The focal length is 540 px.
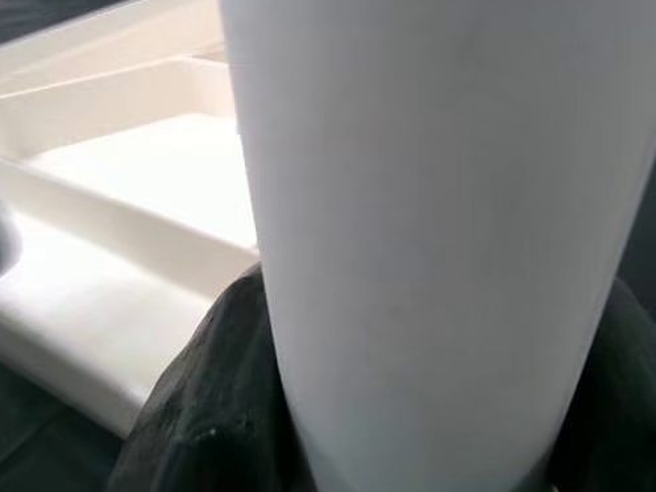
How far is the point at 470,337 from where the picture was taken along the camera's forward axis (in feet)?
0.169

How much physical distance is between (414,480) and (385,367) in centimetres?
1.5

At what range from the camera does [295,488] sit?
6.9cm

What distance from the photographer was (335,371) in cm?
5.6

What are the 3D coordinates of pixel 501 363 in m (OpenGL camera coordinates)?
(0.017, -0.012, -0.053)

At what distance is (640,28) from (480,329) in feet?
0.103

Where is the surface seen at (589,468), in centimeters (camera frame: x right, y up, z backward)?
(3.0, -2.5, -6.0)

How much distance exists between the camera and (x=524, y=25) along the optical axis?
0.042 metres

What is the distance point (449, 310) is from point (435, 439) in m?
0.015

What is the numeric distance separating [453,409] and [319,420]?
0.015 m

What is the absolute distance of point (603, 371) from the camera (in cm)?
5.7

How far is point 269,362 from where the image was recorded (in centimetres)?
6.3

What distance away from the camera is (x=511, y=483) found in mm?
61

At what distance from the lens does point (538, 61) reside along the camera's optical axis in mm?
44

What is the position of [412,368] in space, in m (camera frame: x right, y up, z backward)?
(0.008, -0.012, -0.053)

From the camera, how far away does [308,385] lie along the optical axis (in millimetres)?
59

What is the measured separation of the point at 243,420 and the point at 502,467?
2.9 cm
